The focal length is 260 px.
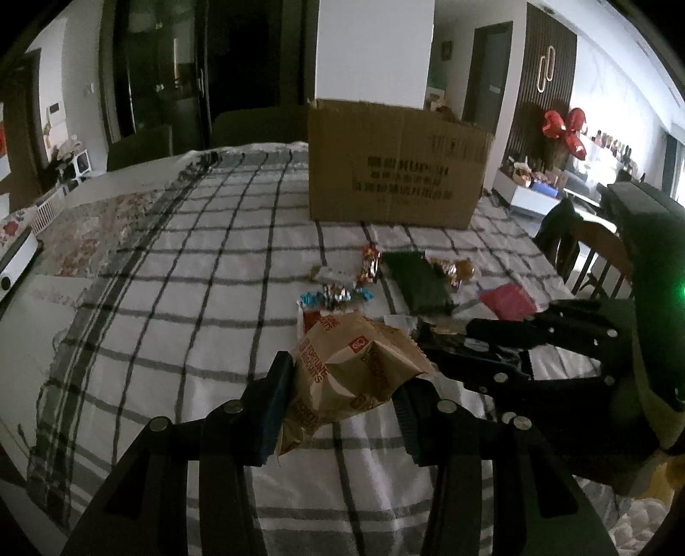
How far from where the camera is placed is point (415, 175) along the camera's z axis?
28.4 cm

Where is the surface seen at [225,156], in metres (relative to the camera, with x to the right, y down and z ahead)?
(-0.293, -0.345, 0.566)

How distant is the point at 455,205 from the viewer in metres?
0.314

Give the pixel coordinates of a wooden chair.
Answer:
(599, 256)

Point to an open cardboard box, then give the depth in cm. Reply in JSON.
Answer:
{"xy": [398, 171], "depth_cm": 28.1}

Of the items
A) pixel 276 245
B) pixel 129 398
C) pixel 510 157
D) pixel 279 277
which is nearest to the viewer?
pixel 129 398

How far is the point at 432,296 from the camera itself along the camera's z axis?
0.238m

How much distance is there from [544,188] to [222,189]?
245.5 centimetres

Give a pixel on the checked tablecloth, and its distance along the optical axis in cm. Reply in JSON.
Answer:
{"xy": [192, 299], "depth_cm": 23.1}

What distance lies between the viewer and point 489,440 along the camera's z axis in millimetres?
60

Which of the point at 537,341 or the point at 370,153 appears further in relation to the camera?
the point at 370,153

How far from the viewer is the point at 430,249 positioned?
0.305 metres

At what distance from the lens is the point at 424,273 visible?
26.0 cm

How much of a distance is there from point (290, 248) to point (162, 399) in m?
0.206

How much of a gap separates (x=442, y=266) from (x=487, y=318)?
2.80 inches

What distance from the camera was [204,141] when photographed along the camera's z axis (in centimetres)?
134.6

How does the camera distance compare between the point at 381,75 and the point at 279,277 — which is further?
the point at 381,75

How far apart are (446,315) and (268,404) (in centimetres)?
19.6

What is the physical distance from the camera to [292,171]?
0.471 meters

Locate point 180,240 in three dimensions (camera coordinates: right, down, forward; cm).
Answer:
(-21.2, -6.7, 30.0)
